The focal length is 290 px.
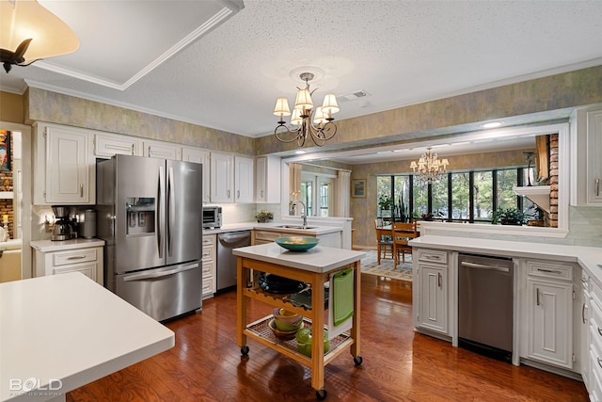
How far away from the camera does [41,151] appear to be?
285cm

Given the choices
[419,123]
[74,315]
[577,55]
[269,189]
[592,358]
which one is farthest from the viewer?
[269,189]

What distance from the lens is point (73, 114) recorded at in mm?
3010

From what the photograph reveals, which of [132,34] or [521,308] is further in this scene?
[521,308]

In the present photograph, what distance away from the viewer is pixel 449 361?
2385 mm

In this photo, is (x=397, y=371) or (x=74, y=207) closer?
(x=397, y=371)

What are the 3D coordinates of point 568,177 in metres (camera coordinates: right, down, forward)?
(2.39, -0.21, 2.58)

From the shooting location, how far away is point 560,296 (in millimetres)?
2191

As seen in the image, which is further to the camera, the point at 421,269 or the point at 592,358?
the point at 421,269

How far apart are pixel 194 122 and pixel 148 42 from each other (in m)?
2.08

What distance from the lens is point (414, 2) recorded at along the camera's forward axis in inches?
63.7

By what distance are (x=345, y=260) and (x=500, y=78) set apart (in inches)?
87.3

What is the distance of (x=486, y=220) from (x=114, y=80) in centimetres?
537

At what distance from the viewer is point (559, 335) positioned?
2188 millimetres

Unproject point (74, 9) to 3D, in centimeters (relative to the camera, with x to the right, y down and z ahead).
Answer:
(-134, -113, 171)

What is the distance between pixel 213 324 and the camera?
3123 mm

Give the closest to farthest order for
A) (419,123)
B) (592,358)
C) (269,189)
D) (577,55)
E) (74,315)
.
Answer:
(74,315) → (592,358) → (577,55) → (419,123) → (269,189)

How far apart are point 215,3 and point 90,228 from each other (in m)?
2.76

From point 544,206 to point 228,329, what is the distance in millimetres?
3429

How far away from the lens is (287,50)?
212 centimetres

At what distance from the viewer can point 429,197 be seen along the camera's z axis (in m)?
6.88

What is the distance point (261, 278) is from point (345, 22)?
2001 mm

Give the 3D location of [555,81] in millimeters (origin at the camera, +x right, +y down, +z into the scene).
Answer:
(2173, -1020, 2465)
